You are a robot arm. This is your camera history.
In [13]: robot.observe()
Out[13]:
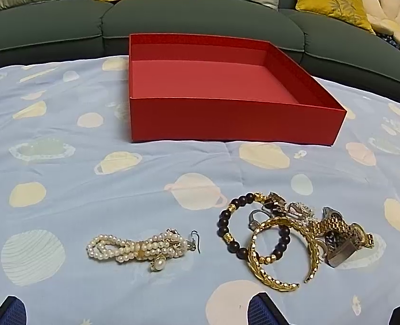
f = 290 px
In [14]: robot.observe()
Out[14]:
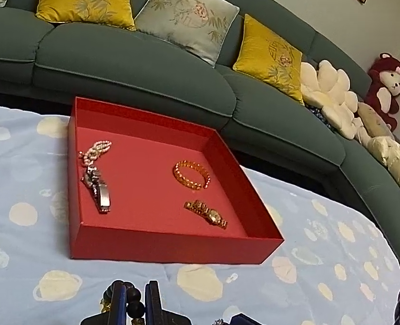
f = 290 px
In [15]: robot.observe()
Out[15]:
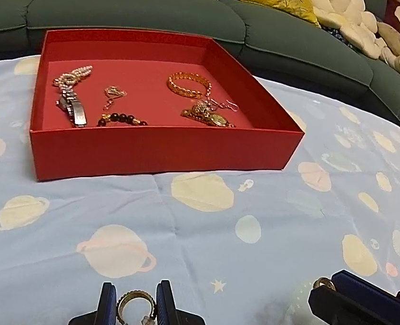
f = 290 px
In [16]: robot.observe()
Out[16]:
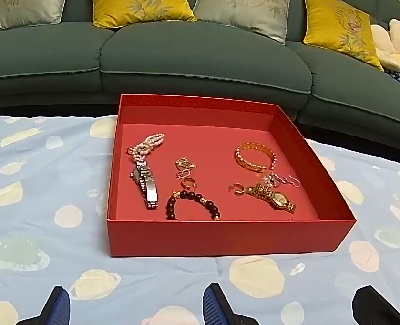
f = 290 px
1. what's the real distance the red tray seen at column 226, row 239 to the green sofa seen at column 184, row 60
The Euclidean distance from the red tray seen at column 226, row 239 to the green sofa seen at column 184, row 60 measures 75.7 cm.
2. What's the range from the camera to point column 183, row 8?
From the viewpoint of this photo, point column 183, row 8 is 115.7 cm away.
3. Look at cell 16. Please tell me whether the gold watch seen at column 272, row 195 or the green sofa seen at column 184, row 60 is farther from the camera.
Seen from the camera, of the gold watch seen at column 272, row 195 and the green sofa seen at column 184, row 60 the further one is the green sofa.
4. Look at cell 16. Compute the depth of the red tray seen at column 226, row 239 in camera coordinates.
As far as I can tell, the red tray seen at column 226, row 239 is 25.1 cm from the camera.
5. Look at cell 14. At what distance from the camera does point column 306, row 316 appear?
Point column 306, row 316 lies at roughly 32.6 cm from the camera.
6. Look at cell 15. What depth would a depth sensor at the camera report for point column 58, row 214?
The camera depth at point column 58, row 214 is 19.1 cm.
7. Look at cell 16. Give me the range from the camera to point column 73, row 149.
Point column 73, row 149 has a depth from the camera of 36.5 cm.
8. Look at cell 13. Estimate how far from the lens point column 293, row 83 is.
The depth of point column 293, row 83 is 42.3 cm.
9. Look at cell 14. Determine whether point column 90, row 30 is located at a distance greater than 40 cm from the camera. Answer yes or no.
yes
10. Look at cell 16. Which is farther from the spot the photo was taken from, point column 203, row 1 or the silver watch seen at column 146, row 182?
Looking at point column 203, row 1 and the silver watch seen at column 146, row 182, the one further back is point column 203, row 1.
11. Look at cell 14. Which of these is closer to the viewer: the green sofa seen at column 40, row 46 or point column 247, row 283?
Looking at the green sofa seen at column 40, row 46 and point column 247, row 283, what sits nearer the lens is point column 247, row 283.
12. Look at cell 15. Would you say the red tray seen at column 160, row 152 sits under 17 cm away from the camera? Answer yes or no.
no
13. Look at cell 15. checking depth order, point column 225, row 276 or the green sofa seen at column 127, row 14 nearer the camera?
Between the green sofa seen at column 127, row 14 and point column 225, row 276, the nearer to the camera turns out to be point column 225, row 276.
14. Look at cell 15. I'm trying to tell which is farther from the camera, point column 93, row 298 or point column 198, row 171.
Comparing point column 93, row 298 with point column 198, row 171, the object at greater depth is point column 198, row 171.
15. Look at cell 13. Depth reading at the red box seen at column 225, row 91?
Measured from the camera, the red box seen at column 225, row 91 is 40.9 cm away.
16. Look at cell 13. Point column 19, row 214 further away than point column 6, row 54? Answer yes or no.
no
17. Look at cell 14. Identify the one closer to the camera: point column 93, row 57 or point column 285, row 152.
Comparing how far point column 93, row 57 and point column 285, row 152 are from the camera, the nearer is point column 93, row 57.
